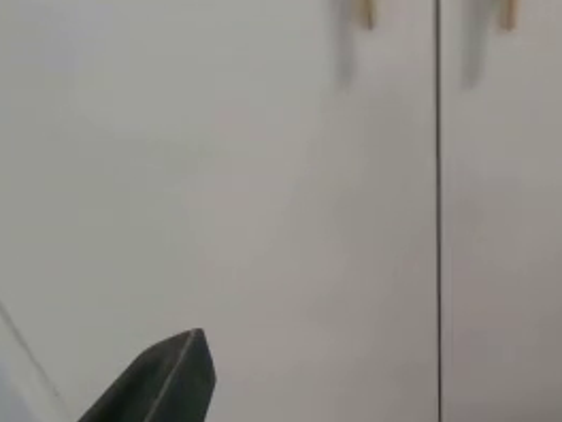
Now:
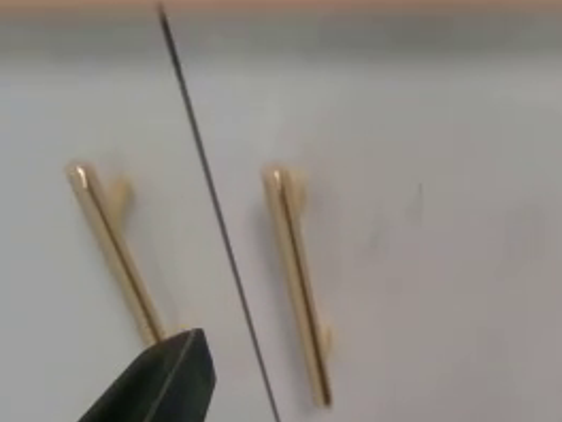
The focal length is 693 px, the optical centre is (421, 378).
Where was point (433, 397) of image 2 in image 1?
out of view
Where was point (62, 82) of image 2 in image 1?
out of view
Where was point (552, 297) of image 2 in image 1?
out of view
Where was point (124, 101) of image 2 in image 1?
out of view
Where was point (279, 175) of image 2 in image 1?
out of view
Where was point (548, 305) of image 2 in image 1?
out of view
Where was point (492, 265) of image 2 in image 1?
out of view
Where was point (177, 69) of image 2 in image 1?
out of view
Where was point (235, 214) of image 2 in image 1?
out of view
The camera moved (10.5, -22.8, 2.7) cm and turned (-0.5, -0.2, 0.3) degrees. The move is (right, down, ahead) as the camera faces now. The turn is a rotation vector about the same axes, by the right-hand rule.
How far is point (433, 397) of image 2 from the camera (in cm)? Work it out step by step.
In image 1: out of view, so can't triangulate
Depth: about 41.1 cm
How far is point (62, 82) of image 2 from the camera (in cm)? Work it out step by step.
In image 1: out of view, so can't triangulate
Depth: about 26.1 cm
